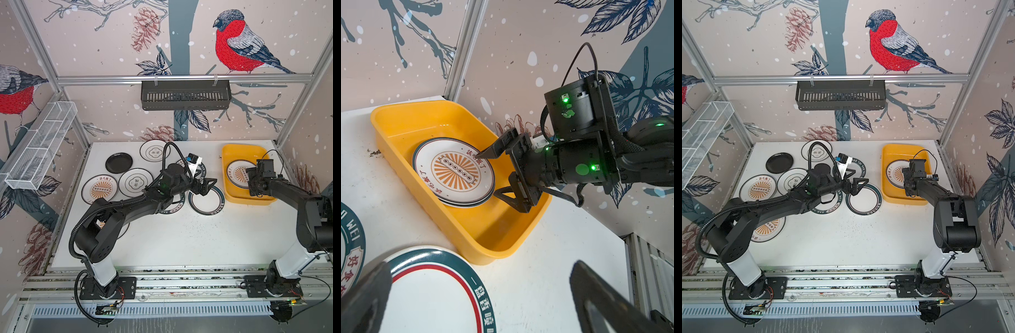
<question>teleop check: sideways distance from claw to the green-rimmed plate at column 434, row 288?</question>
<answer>Laterally, the green-rimmed plate at column 434, row 288 lies away from the gripper tips by 6.1 cm to the left.</answer>
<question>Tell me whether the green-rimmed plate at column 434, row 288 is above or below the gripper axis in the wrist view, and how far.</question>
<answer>In the tool frame, the up-or-down offset from the tool line to the green-rimmed plate at column 434, row 288 is 17.1 cm down.</answer>
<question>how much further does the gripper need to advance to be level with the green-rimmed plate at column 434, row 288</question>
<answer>The forward offset of the green-rimmed plate at column 434, row 288 from the gripper's fingertips along the approach axis is 9.6 cm.</answer>
